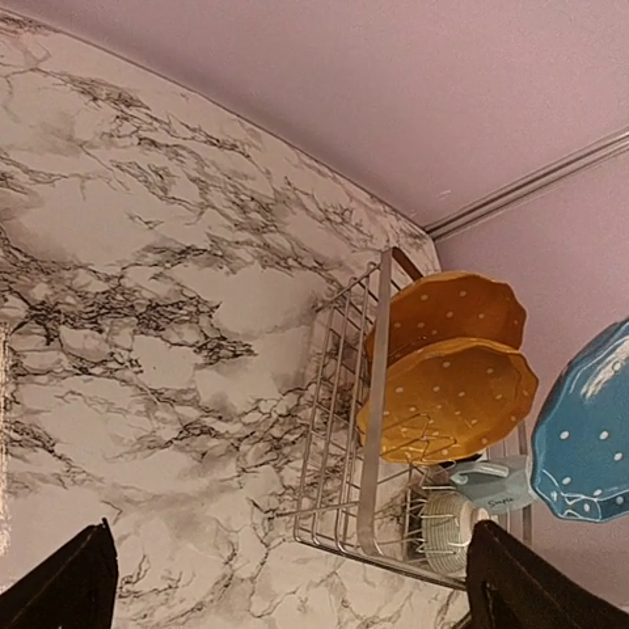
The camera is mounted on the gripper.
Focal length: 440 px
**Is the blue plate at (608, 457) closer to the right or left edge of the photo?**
Right.

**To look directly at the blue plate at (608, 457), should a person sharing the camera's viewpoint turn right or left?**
Right.

